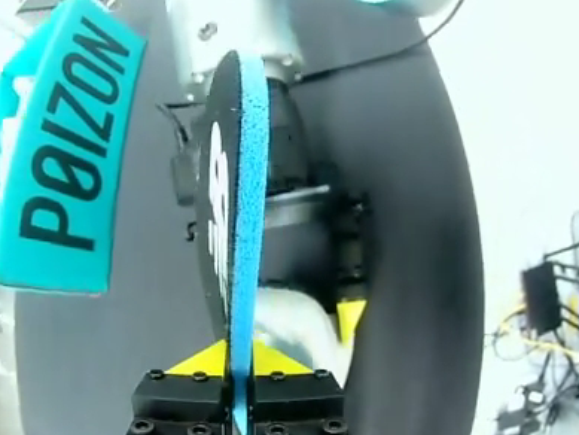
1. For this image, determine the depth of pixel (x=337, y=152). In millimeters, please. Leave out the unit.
281
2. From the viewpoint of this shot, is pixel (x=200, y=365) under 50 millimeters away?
No
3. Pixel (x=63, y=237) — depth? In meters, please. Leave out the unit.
0.278
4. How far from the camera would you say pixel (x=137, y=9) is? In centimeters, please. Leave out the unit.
46.9
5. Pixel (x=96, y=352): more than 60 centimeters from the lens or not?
No
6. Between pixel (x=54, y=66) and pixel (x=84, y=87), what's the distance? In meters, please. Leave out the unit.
0.052
